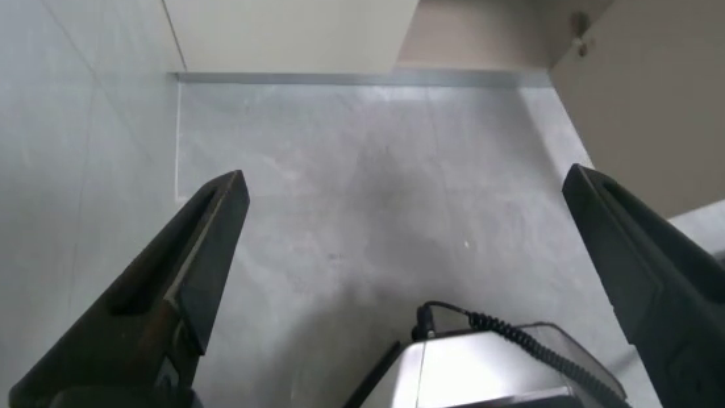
Input: I want the one farther from the camera, the surface at (526, 73) or the surface at (91, 130). Answer in a sentence.
Output: It would be the surface at (526, 73).
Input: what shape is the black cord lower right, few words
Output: Coiled, like a spring
Input: Looking at this photo, what's the depth of the floor seen at (378, 224)? A rough figure will do. Answer in a sentence.
Output: It's 92 cm away.
Input: What's the depth of the surface at (479, 141) in this frame? A rough figure will do. Answer in a sentence.
Output: The camera is 103 cm from the surface at (479, 141).
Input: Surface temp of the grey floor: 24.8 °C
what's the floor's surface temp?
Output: 24.8 °C
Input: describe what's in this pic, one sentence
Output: Two dark gripper fingers reach over a grey, tile-like surface, with pale cabinet-like panels at the top and a silver device with a black cord at the bottom.
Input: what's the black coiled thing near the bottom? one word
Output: Cable
